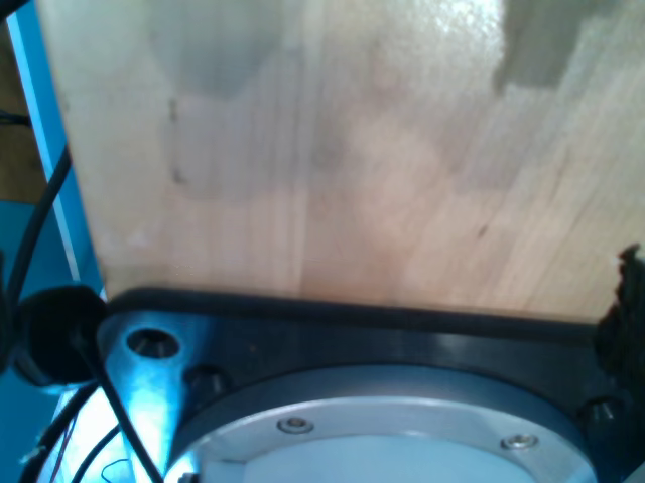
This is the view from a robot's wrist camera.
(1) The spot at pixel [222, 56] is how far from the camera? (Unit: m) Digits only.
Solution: 0.099
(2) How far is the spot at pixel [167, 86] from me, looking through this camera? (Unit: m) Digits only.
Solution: 0.103
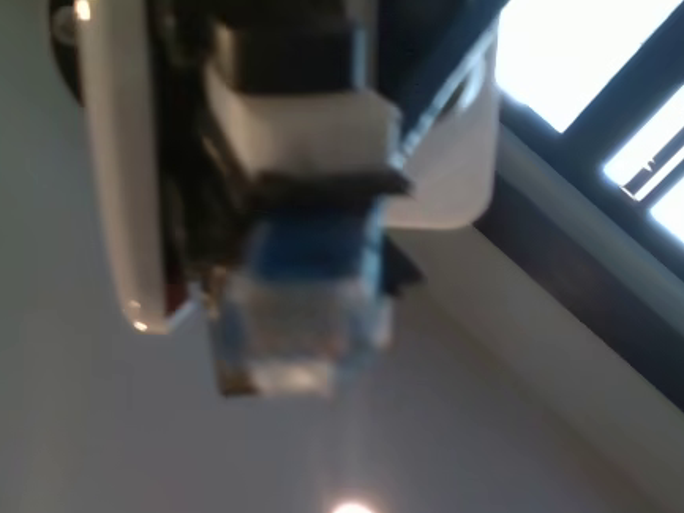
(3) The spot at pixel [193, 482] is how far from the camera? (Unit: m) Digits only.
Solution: 1.811
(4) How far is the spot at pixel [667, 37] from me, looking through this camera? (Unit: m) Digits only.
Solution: 2.493
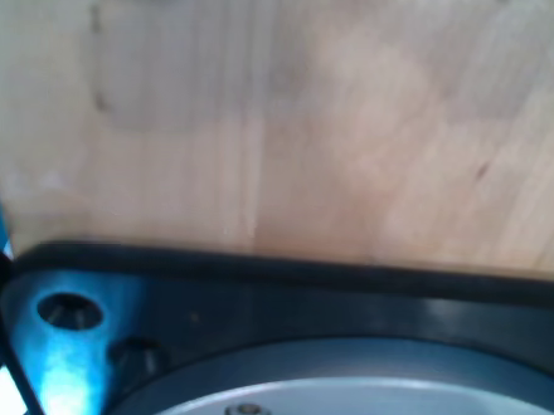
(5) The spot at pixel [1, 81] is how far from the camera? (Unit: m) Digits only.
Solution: 0.114
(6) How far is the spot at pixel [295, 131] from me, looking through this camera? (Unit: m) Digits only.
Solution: 0.119
